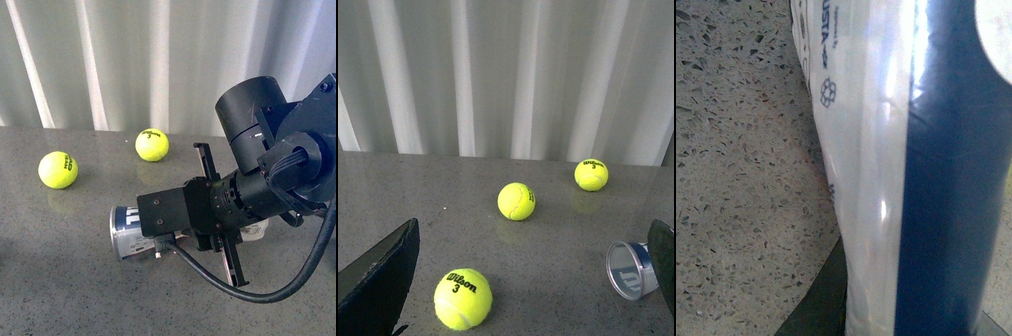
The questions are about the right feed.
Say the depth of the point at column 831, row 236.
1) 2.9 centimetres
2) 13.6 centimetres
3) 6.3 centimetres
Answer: 2
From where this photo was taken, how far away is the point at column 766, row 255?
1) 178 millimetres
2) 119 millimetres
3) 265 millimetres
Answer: 2
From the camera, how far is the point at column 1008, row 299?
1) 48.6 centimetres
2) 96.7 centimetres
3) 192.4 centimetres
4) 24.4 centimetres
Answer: 4
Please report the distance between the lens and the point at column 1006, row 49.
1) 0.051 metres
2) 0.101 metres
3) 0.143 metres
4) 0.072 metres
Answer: 1
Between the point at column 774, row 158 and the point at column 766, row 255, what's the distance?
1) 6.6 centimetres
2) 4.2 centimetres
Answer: 2
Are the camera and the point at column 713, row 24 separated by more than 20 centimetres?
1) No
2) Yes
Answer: 1
